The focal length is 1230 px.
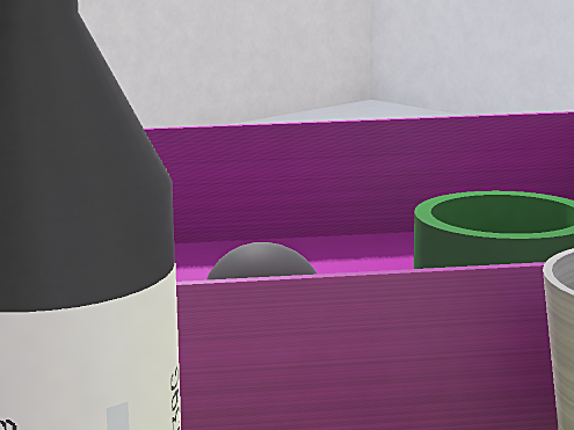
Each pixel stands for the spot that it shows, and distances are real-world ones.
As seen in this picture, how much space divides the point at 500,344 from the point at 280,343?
85 mm

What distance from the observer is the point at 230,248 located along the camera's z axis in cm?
74.3

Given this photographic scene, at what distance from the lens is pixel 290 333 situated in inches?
18.19

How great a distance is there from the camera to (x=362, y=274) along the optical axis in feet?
1.514

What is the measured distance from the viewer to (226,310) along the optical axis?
17.95 inches

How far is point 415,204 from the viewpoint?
0.770 metres

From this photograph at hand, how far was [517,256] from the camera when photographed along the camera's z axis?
0.591 metres

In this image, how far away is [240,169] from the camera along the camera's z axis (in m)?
0.748

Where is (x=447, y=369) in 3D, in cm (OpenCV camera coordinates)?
(6.1, 5.9, 47.5)

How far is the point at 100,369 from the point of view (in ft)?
0.932

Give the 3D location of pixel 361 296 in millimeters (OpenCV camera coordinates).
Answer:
(28, 30, 462)

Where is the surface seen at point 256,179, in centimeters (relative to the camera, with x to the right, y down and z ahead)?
(-1.8, -2.2, 75.1)

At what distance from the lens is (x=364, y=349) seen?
18.43 inches

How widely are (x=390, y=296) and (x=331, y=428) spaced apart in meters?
0.057
